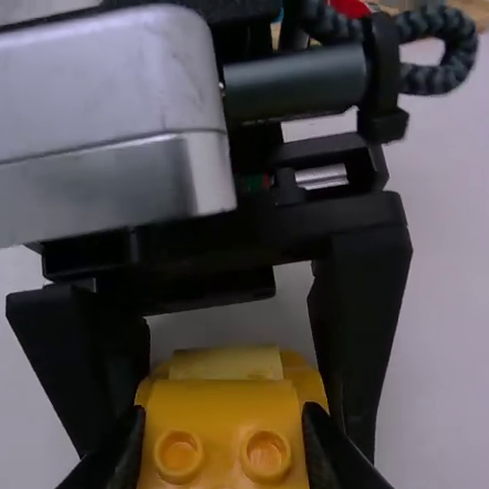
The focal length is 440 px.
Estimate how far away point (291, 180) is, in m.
0.115
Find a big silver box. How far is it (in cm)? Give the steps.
Location: (70, 127)
Edge pixels: (33, 26), (66, 236)
Size in pixels = √((66 − 33)² + (236 − 26)²) = 213 px
Real size ≈ 2.5 cm
Depth = focal length × real size ÷ size in pixels = 440 × 2.5 ÷ 213 = 5.2 cm
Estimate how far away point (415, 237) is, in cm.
21.2
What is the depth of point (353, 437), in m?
0.112
